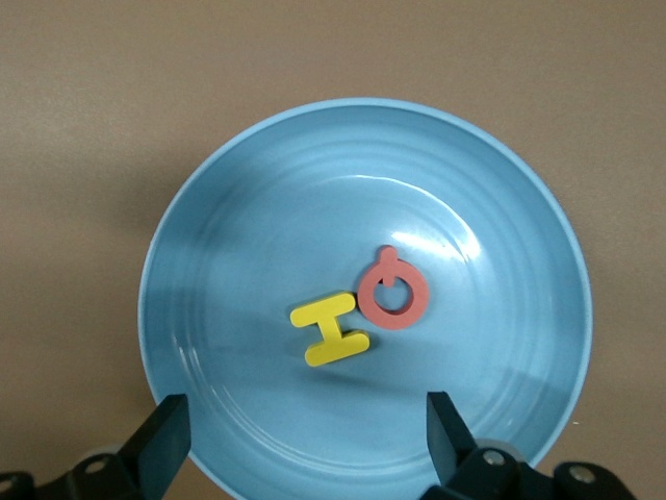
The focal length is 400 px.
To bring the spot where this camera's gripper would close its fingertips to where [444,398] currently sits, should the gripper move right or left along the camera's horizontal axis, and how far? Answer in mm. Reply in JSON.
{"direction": "right", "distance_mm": 49}

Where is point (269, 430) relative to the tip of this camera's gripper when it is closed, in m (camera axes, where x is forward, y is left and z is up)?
(0.038, 0.023, -0.030)

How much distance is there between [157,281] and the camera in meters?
0.180

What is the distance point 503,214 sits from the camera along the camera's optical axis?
181mm

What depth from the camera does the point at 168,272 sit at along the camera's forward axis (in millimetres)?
183

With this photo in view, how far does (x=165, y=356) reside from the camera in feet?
0.614

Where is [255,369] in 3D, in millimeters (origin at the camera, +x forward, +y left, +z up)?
(201, 40, -59)

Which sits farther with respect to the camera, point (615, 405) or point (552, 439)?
point (615, 405)

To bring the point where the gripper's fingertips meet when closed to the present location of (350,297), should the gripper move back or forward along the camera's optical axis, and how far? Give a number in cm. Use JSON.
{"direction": "forward", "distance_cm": 2.5}

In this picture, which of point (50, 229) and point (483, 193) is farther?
point (50, 229)

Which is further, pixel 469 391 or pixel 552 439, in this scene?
pixel 469 391

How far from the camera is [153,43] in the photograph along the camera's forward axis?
190mm

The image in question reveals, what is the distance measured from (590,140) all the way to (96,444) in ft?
0.963

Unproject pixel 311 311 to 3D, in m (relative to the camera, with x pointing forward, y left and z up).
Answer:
(0.190, 0.011, -0.028)

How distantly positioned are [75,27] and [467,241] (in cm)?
21.2

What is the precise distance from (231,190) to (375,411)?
128 millimetres

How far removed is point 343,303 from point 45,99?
0.176 meters

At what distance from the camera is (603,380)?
0.199 m

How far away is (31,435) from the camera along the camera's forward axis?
0.706 feet

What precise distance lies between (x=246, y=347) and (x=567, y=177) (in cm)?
17.5

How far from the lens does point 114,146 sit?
196 mm

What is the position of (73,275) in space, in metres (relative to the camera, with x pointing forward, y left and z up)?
(0.204, 0.134, -0.012)

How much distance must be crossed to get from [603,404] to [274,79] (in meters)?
0.227

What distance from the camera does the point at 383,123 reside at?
17.2 centimetres

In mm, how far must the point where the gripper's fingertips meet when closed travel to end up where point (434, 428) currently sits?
52
